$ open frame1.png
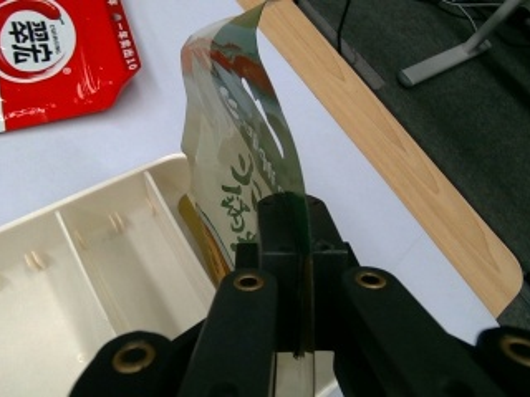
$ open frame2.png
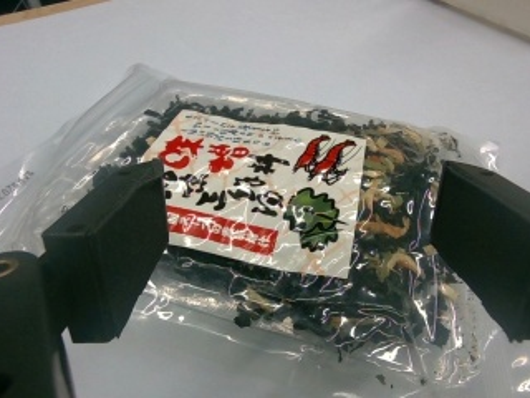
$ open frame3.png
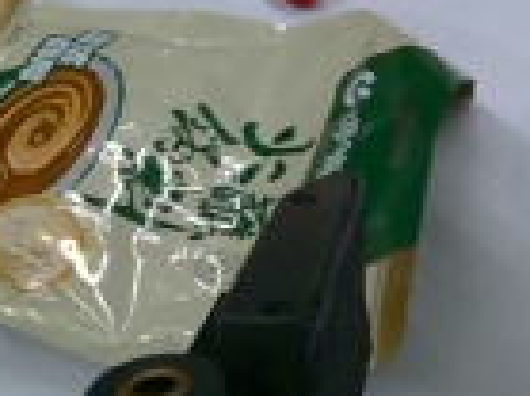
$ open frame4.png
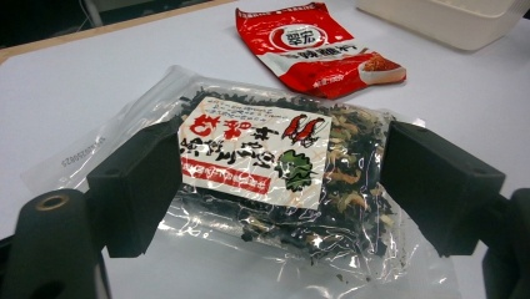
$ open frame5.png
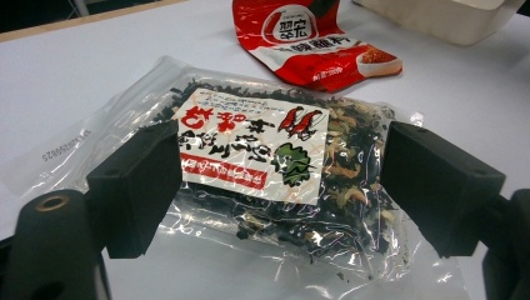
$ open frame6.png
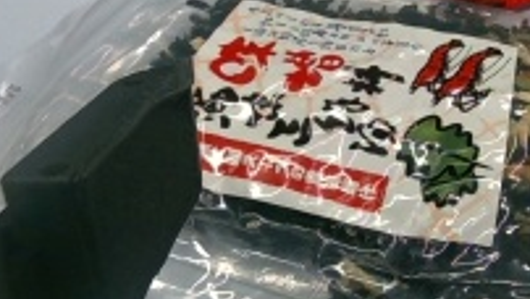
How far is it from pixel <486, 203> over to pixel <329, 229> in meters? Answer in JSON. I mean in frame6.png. {"answer_m": 0.049}
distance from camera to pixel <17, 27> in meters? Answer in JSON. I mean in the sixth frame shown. {"answer_m": 0.278}
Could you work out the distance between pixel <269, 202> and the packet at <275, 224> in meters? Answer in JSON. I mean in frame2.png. {"answer_m": 0.013}
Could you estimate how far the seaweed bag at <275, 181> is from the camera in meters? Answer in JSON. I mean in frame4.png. {"answer_m": 0.189}
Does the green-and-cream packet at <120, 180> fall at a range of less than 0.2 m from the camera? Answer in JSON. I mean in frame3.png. {"answer": false}
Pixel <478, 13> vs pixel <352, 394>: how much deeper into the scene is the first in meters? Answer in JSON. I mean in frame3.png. {"answer_m": 0.182}
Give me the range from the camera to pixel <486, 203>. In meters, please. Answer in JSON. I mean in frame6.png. {"answer_m": 0.166}
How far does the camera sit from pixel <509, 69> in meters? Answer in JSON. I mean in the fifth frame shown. {"answer_m": 0.344}
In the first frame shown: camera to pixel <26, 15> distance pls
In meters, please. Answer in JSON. {"answer_m": 0.279}
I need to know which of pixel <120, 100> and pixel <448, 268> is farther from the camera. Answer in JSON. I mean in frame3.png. {"answer": "pixel <120, 100>"}
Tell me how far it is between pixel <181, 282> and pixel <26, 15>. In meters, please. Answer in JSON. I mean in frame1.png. {"answer_m": 0.245}
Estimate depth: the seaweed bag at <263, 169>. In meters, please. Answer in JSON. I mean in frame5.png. {"answer_m": 0.184}
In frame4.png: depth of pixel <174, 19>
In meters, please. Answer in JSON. {"answer_m": 0.426}
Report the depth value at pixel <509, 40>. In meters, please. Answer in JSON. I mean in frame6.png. {"answer_m": 0.225}
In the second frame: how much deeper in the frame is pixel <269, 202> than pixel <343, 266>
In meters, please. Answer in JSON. {"answer_m": 0.025}
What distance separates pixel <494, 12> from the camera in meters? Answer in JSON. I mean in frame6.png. {"answer_m": 0.246}
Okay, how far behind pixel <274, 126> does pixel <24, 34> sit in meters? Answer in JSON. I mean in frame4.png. {"answer_m": 1.365}
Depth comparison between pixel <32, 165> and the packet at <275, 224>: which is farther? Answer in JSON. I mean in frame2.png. {"answer": "pixel <32, 165>"}
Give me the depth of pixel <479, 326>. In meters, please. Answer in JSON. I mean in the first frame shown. {"answer_m": 0.278}
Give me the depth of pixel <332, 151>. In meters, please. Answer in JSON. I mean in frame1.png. {"answer_m": 0.306}
